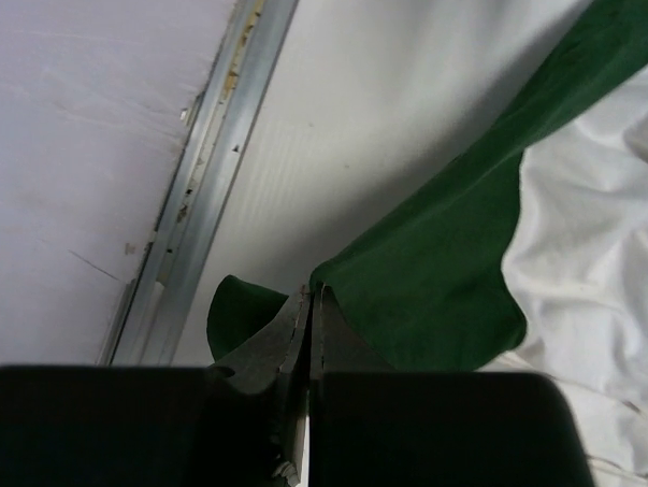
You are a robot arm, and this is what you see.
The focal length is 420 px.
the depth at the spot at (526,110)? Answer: It's roughly 25.0 centimeters from the lens.
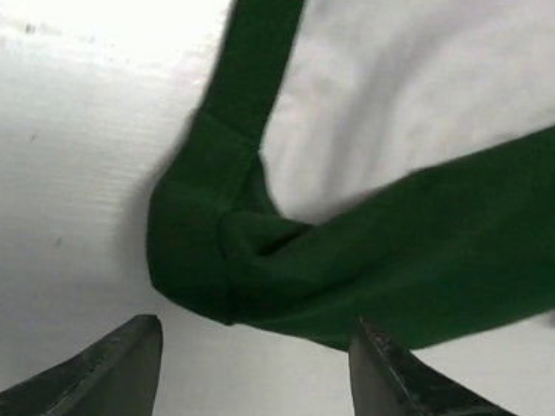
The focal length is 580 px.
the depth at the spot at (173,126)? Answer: It's roughly 20.5 centimeters from the lens.
